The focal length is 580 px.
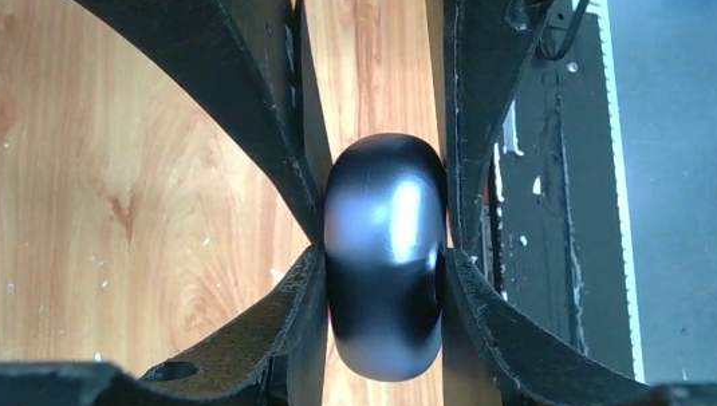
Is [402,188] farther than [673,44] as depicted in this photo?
No

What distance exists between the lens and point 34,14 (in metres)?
0.305

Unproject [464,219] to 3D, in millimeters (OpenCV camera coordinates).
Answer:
(27, 4, 145)

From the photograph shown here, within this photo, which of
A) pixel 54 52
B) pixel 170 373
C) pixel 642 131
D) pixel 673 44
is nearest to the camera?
pixel 170 373

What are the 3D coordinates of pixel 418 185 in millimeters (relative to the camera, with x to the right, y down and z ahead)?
(14, -4, 133)

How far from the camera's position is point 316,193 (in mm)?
138

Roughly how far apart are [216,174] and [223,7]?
0.815 feet

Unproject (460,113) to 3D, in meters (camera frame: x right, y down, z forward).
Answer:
(0.021, -0.018, 0.117)

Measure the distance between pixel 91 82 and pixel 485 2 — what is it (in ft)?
0.898

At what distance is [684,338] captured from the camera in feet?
1.506

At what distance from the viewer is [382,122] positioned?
37.8 cm

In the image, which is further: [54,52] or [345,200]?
[54,52]

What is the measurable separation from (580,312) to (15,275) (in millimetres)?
355

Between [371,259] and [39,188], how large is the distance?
231 millimetres

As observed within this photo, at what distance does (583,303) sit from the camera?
0.420 m

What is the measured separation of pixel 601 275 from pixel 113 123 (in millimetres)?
350

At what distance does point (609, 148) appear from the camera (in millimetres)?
455

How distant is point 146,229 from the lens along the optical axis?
31.2cm

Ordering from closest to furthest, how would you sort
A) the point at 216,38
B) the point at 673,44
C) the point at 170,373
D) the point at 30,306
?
the point at 170,373 < the point at 216,38 < the point at 30,306 < the point at 673,44

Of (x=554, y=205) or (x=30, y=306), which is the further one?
(x=554, y=205)

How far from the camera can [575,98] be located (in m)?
0.449

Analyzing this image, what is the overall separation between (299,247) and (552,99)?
0.767 ft

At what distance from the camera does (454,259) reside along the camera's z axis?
0.427 ft
